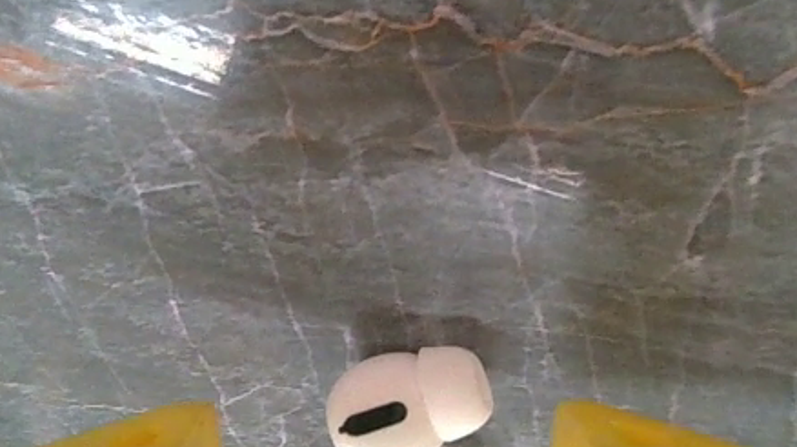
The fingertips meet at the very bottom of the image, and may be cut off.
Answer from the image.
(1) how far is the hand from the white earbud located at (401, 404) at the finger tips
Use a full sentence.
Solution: The straight-line distance between the gripper tips and the white earbud located at (401, 404) is 0.4 centimeters.
